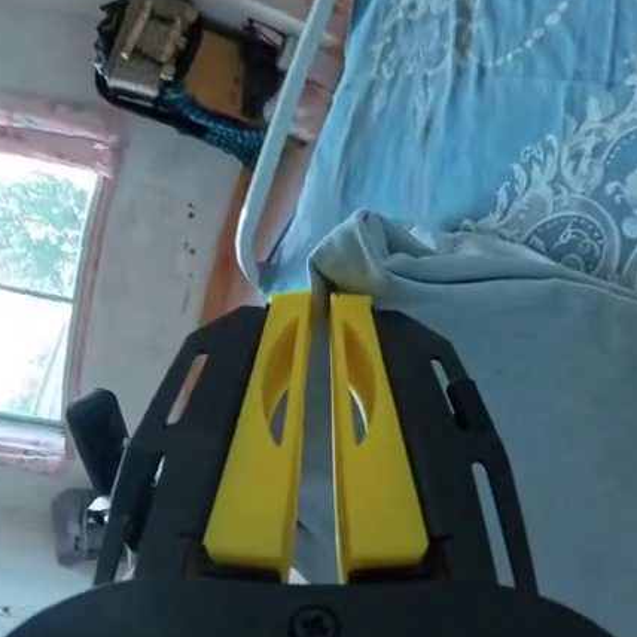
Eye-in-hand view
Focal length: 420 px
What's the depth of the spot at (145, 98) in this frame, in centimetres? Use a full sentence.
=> The spot at (145, 98) appears at a camera distance of 221.1 centimetres.
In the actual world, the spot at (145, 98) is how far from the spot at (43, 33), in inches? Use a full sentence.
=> From the spot at (145, 98) to the spot at (43, 33) it is 48.3 inches.
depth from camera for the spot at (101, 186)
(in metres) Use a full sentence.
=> The spot at (101, 186) has a depth from the camera of 2.937 metres.
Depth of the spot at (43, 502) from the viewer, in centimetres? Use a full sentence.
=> Relative to the camera, the spot at (43, 502) sits at a depth of 357.1 centimetres.
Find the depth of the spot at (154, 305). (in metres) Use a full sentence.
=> From where the picture was taken, the spot at (154, 305) is about 3.475 metres away.
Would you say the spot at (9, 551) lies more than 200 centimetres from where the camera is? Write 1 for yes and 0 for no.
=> 1
